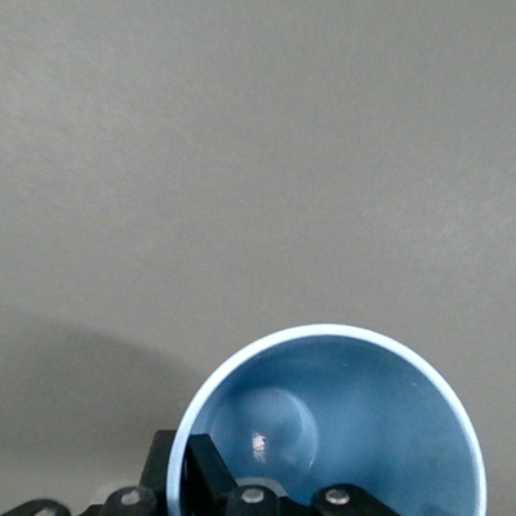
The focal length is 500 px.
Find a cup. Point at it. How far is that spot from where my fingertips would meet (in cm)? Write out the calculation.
Where the fingertips would meet: at (189, 482), depth: about 16.4 cm
Cup: at (346, 431), depth: about 19.2 cm
Ahead = object depth - fingertip depth = 19.2 - 16.4 = 2.8 cm
Right of the fingertips: about 5.9 cm
Down from the fingertips: about -0.9 cm
Straight-line distance = sqrt(ahead^2 + right^2 + down^2) = sqrt(2.8^2 + 5.9^2 + (-0.9)^2) = 6.6 cm
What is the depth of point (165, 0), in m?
0.271
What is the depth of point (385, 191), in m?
0.286
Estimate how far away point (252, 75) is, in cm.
27.6
